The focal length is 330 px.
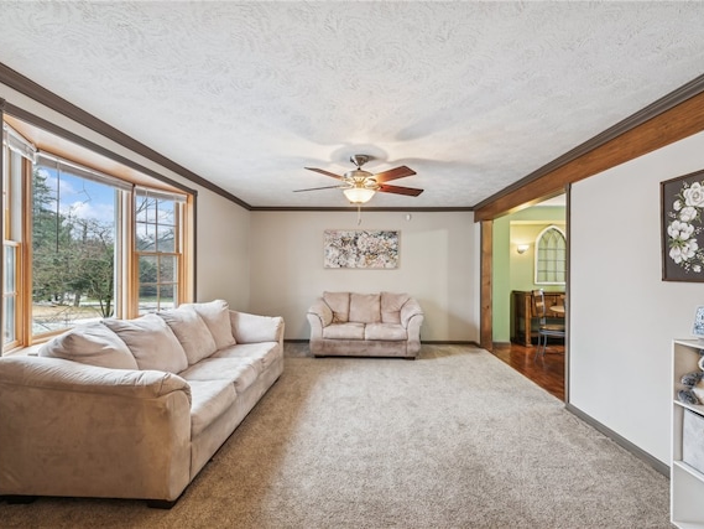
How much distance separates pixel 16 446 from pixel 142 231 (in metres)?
2.21

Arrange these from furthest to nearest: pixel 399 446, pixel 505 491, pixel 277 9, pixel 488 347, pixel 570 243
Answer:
pixel 488 347, pixel 570 243, pixel 399 446, pixel 505 491, pixel 277 9

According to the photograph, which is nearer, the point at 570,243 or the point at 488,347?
the point at 570,243

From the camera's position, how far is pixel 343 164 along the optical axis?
10.7 feet

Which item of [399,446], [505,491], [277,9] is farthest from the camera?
[399,446]

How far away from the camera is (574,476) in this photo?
6.90 ft

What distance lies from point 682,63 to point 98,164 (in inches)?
158

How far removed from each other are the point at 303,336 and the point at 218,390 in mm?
3549

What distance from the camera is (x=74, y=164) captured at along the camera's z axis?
264 cm

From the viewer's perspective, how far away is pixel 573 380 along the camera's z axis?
3050 mm

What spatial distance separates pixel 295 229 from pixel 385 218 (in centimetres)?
161

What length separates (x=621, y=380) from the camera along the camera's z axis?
2464mm

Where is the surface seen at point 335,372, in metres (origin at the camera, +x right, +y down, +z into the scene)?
(-0.20, 1.37, 4.16)

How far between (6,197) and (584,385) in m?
4.72

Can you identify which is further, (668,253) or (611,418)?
(611,418)

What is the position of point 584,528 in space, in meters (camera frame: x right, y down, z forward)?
(1.20, 1.36, 1.69)

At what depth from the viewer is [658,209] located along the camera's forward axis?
2.15m

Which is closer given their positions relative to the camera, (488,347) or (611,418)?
(611,418)

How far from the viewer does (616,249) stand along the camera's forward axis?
2.52m

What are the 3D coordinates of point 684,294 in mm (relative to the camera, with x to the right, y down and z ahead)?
(1999, 178, 1966)

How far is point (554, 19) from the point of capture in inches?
53.9

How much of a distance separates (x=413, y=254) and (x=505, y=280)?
1661 millimetres

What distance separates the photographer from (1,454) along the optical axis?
1.75m
